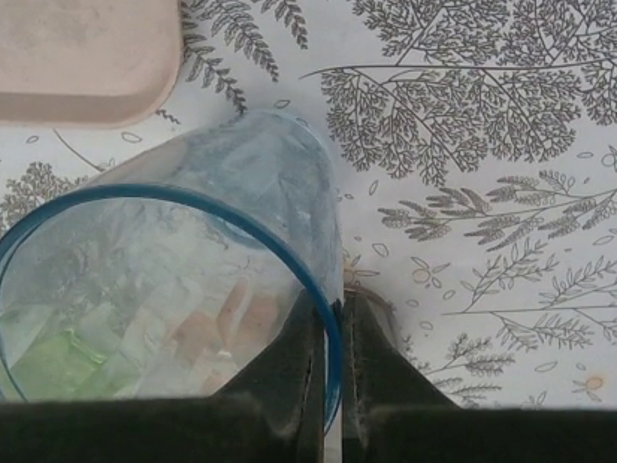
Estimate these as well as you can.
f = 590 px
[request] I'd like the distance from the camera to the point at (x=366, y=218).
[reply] Estimated at 0.268 m.
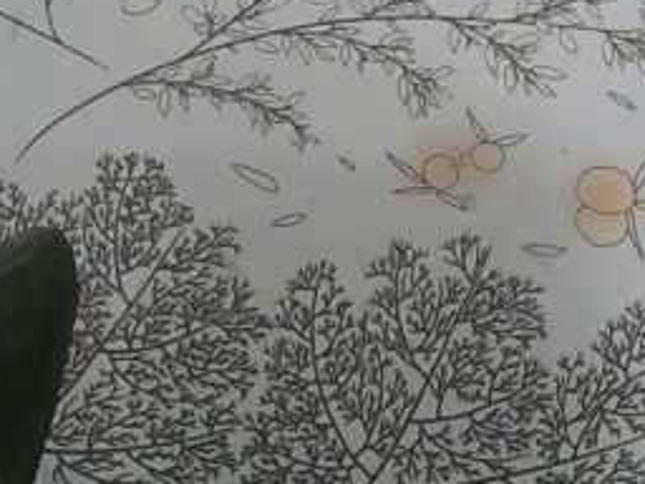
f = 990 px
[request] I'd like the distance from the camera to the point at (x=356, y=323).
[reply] Estimated at 0.174 m.
